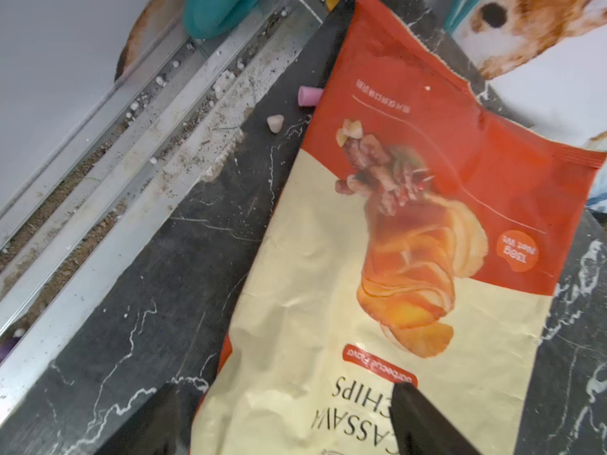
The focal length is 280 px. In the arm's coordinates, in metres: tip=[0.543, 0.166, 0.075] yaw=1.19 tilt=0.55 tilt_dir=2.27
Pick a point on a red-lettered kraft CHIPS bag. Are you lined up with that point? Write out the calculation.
Red-lettered kraft CHIPS bag: pixel (406, 270)
Where the gripper would land: (268, 357)
Gap right in the picture: about 0.084 m
Gap up in the picture: about 0.036 m
Picture right, in the arm's axes = (cos(yaw), sin(yaw)) = (cos(1.19), sin(1.19)) = (0.372, 0.928)
Picture up, in the arm's axes = (-sin(yaw), cos(yaw)) = (-0.928, 0.372)
Move = gap right * picture right + gap up * picture up = 0.084 * (0.372, 0.928) + 0.036 * (-0.928, 0.372) = (-0.002, 0.091) m
Target = tip + move = (0.543, 0.166) + (-0.002, 0.091) = (0.541, 0.257) m
Length of the move = sqrt((-0.002)^2 + 0.091^2) = 0.091 m
Lined up (within 0.02 m)? 0.091 >= 0.02, so no
